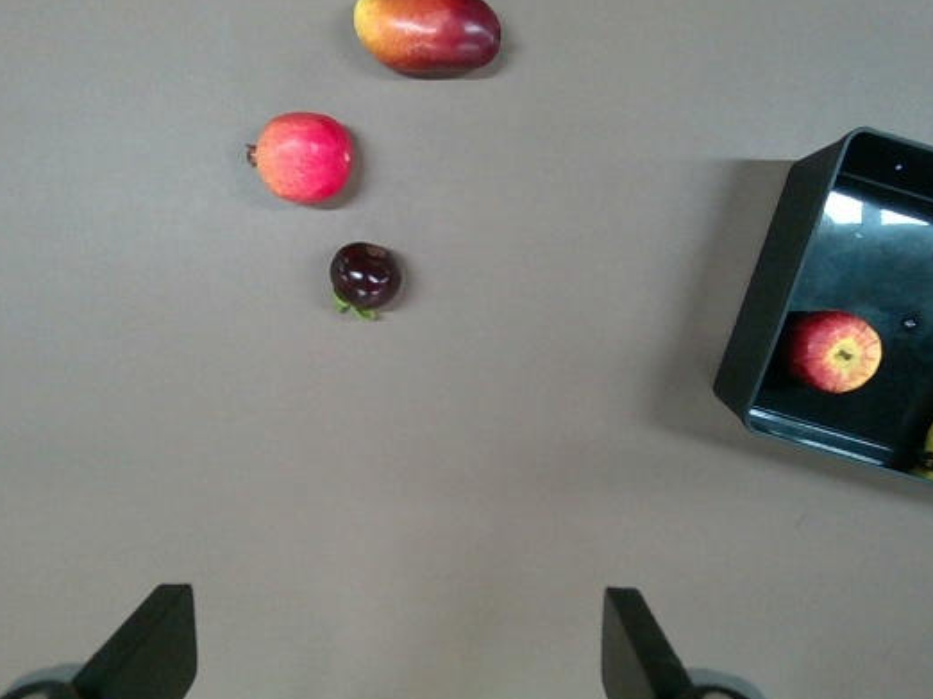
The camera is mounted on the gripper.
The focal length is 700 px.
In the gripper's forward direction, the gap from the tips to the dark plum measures 428 mm.
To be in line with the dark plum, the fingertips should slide 54 mm to the left.
